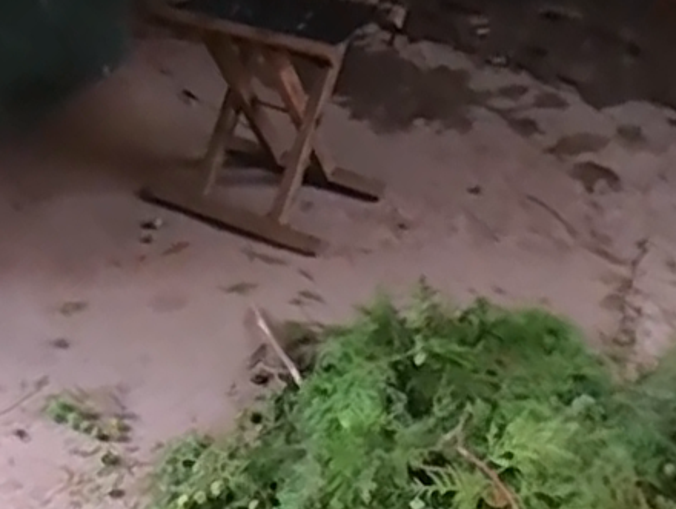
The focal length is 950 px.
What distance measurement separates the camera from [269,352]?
47.61 inches

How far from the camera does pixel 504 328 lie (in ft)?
3.83

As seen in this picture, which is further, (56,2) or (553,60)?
(553,60)

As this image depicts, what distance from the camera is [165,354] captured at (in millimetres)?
1222

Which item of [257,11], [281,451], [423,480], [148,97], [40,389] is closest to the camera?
[423,480]

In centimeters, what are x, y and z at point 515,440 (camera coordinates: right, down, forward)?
(15.4, 16.1, 83.5)

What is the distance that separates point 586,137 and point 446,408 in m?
0.91

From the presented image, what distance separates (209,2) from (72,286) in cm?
45.0

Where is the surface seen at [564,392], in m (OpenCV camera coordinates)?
(0.235, 0.143, 0.997)

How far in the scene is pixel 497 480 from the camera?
0.82 m

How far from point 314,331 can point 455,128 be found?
64.7cm

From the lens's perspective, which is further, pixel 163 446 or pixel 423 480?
pixel 163 446

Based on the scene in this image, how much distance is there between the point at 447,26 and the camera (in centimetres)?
208.8

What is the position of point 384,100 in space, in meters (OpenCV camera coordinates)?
(0.091, -0.298, 1.838)

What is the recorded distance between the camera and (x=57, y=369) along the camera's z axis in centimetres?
119.6

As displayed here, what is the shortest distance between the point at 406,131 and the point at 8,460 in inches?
38.38

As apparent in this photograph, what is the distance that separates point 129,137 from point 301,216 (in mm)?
337

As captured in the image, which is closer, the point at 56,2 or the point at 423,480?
the point at 423,480

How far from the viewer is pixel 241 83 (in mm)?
1431

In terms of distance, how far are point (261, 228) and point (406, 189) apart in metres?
0.27

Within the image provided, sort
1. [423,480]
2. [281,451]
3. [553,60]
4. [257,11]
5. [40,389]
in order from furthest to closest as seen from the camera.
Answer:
[553,60], [257,11], [40,389], [281,451], [423,480]

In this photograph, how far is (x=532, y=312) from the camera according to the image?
123.2 cm

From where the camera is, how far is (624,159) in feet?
5.52
